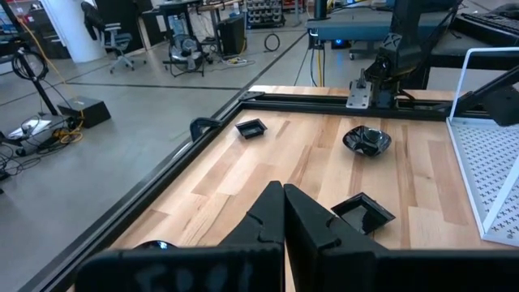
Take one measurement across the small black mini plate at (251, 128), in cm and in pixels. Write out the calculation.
True size ≈ 5.9 cm
Edges: (240, 132), (264, 124)
Size in pixels = √((264 - 240)² + (132 - 124)²) = 25 px
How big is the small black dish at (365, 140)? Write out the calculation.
True size ≈ 8.0 cm
Edges: (345, 135), (387, 147)
Size in pixels = √((387 - 345)² + (147 - 135)²) = 44 px
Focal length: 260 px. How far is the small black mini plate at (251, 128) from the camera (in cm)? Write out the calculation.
Distance from the camera = focal length × true size / size in pixels = 260 × 5.9 / 25 = 61.4 cm
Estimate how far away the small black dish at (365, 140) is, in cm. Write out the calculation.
Distance from the camera = focal length × true size / size in pixels = 260 × 8.0 / 44 = 47.3 cm
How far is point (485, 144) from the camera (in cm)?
47.9
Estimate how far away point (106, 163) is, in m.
2.256
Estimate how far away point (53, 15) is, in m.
4.618
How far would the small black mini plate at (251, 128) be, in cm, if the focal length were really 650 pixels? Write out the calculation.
Distance from the camera = focal length × true size / size in pixels = 650 × 5.9 / 25 = 153.4 cm
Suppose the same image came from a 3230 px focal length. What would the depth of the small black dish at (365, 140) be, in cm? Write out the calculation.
Distance from the camera = focal length × true size / size in pixels = 3230 × 8.0 / 44 = 587.3 cm
